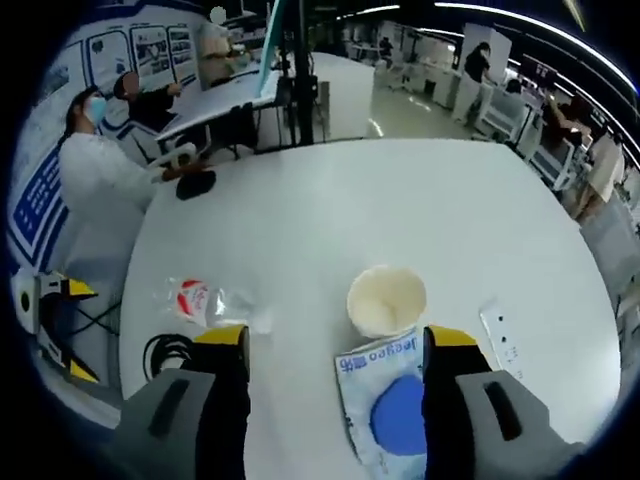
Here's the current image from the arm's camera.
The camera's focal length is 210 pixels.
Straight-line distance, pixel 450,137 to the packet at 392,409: 2898 mm.
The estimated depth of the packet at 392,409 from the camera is 156 mm.
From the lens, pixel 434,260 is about 282 mm away.
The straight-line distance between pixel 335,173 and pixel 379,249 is 185 mm.
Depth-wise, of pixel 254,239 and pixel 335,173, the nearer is pixel 254,239.
